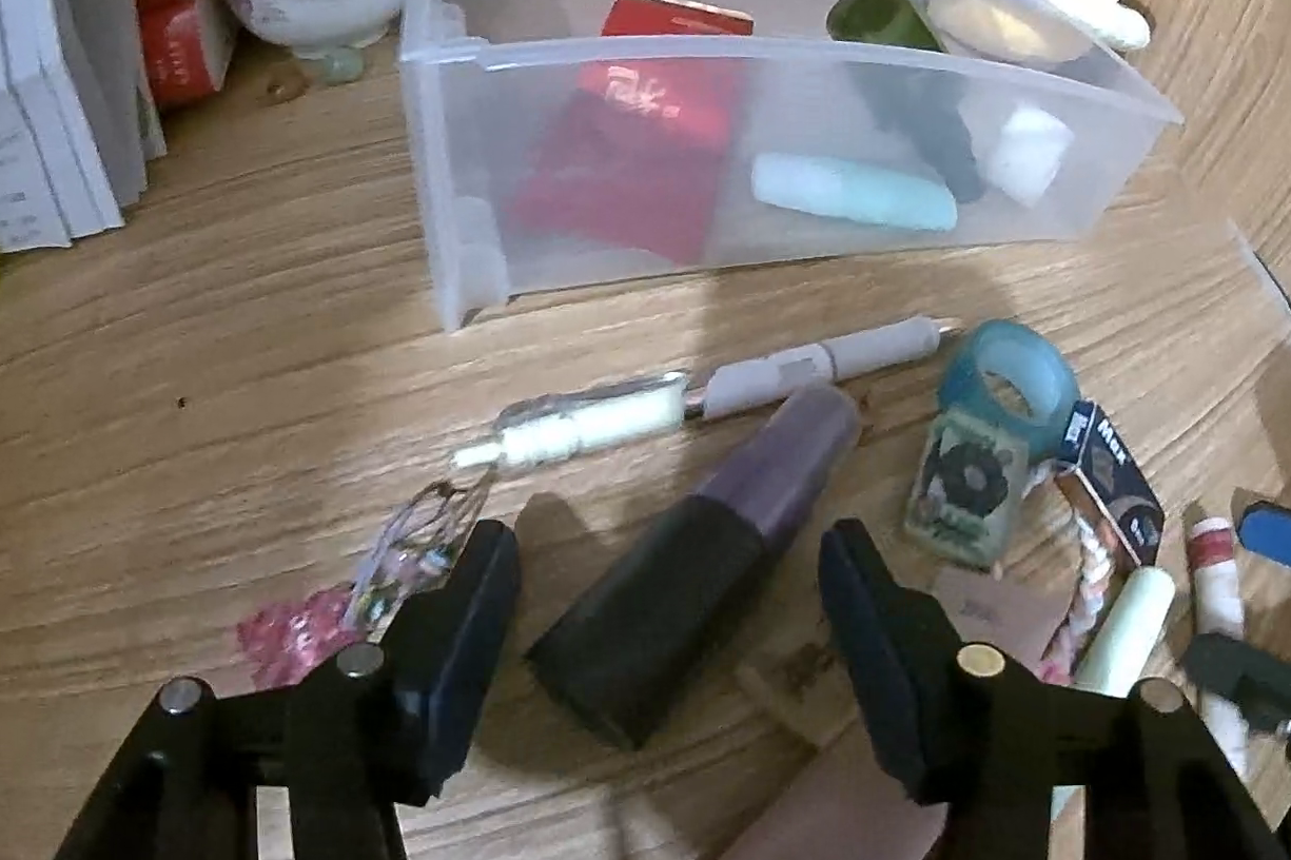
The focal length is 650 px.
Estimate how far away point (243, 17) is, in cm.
19.3
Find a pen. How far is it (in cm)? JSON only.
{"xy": [734, 391], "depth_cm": 15.0}
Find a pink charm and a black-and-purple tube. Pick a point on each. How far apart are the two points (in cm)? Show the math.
Pink charm: pixel (291, 628), depth ≈ 10.8 cm
Black-and-purple tube: pixel (702, 565), depth ≈ 10.7 cm
Difference in the image plane ≈ 8.5 cm
Depth difference = 10.8 - 10.7 = 0.1 cm
Straight-line distance = √(difference in the image plane² + depth difference²) = √(8.5² + 0.1²) = 8.5 cm
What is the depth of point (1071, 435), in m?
0.143
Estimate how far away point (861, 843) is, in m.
0.089
